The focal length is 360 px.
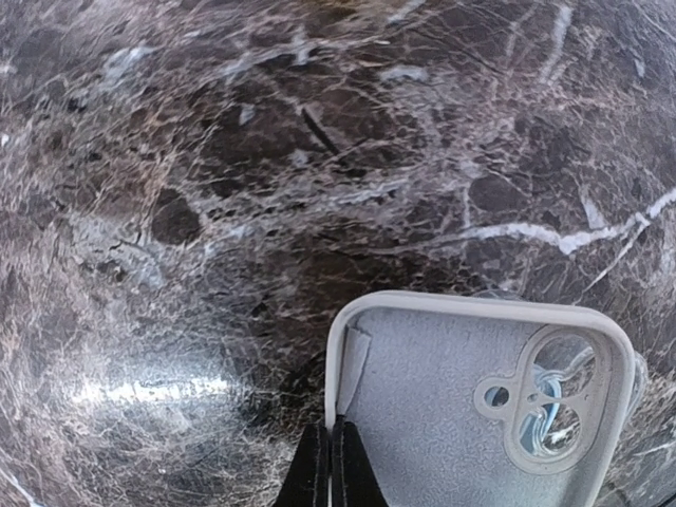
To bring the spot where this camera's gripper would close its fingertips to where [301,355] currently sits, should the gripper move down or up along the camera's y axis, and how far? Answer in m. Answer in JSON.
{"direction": "up", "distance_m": 0.021}

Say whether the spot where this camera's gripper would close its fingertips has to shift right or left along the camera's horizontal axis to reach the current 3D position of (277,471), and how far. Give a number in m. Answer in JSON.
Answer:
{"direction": "left", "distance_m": 0.019}

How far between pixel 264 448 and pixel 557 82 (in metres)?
0.164

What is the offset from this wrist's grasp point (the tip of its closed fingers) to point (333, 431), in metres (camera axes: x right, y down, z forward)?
(0.001, 0.002, 0.009)

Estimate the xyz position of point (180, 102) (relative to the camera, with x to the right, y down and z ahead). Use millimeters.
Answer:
(-44, -45, 94)

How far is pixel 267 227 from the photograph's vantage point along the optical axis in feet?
0.333

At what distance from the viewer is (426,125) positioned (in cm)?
10.0

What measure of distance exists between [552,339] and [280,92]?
0.402ft

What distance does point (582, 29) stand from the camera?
98 millimetres

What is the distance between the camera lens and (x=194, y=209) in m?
0.099

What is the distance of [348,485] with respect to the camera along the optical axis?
0.210ft

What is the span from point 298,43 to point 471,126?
0.058 metres

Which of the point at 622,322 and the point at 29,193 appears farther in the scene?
the point at 622,322

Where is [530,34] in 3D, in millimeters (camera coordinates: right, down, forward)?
(71, -78, 98)

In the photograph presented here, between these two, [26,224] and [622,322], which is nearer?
[26,224]

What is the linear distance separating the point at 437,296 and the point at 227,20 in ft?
0.351

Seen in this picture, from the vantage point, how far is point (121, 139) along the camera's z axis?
95 mm

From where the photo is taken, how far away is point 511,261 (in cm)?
10.8

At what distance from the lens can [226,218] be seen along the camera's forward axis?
100 millimetres

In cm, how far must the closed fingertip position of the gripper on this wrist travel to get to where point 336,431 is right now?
0.8

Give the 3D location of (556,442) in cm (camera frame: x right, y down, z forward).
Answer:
(9.1, 7.5, 11.2)

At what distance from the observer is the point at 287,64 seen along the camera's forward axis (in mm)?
95

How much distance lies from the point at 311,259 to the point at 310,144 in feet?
0.108

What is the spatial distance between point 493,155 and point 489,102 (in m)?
0.017
